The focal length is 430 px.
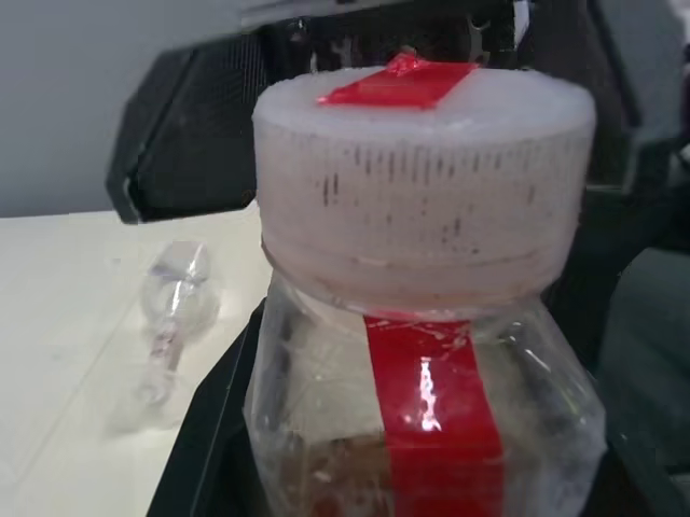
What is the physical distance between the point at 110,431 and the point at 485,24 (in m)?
0.337

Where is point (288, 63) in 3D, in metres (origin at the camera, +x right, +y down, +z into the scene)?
(-0.013, -0.045, 0.095)

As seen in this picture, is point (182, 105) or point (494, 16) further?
point (494, 16)

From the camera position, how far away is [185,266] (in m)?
0.377

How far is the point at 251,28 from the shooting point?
86 mm

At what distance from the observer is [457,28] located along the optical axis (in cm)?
9.5

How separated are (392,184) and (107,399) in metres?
0.346

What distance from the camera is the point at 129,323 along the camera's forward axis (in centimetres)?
39.4

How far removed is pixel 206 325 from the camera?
387 millimetres

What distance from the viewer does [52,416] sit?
31.4 cm

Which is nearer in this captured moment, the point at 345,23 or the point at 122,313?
the point at 345,23

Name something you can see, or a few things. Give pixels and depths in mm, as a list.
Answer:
- cap (423, 173): 58 mm

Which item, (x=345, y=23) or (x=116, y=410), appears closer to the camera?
(x=345, y=23)

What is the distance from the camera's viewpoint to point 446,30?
0.095 m

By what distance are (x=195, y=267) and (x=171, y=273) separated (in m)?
0.022

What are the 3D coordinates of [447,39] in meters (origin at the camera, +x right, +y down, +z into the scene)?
(0.023, -0.051, 0.097)

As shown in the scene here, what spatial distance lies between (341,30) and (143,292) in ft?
1.090

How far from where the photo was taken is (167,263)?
375mm
